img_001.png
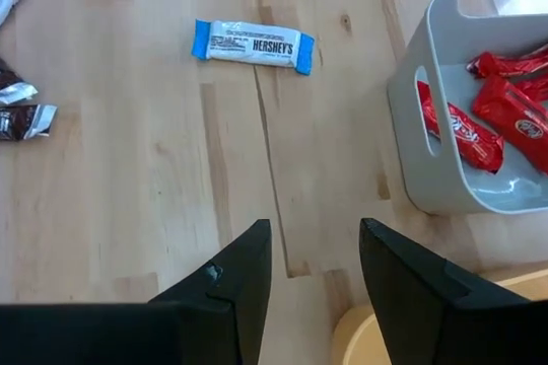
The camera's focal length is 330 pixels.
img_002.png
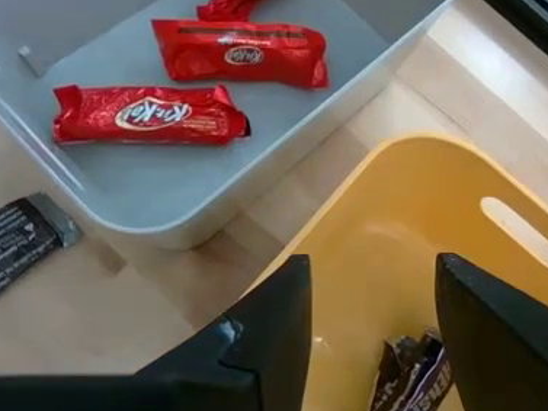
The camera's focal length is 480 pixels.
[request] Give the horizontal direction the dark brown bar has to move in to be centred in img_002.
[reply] left
